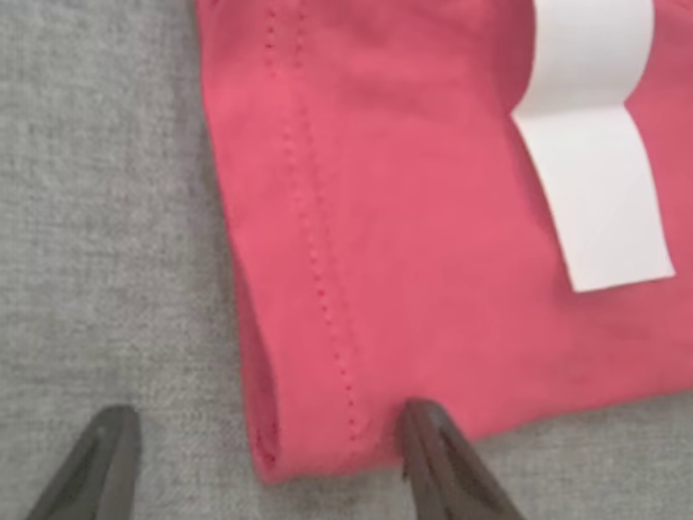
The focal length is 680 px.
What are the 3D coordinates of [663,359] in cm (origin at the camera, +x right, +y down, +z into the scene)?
(6.5, 2.1, 14.5)

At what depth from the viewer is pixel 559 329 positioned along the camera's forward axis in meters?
0.131

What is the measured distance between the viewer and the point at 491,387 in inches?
4.72

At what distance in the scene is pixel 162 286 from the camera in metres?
0.098

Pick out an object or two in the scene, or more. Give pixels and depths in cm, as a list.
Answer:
- garment (433,182): 12.4 cm

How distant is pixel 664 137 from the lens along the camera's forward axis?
16.1 cm

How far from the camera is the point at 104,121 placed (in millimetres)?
99

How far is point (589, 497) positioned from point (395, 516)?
4.5 cm

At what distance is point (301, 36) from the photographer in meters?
0.117

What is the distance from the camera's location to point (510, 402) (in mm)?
122

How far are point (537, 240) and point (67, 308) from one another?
8.4cm

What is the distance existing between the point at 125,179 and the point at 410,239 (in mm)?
48

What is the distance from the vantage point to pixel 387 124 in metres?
0.123

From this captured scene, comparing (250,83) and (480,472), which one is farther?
(250,83)

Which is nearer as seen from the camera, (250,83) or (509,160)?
(250,83)

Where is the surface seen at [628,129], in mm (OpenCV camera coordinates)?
(54, -25, 142)

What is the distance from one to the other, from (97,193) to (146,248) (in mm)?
10

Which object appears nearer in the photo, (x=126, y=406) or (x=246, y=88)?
(x=126, y=406)
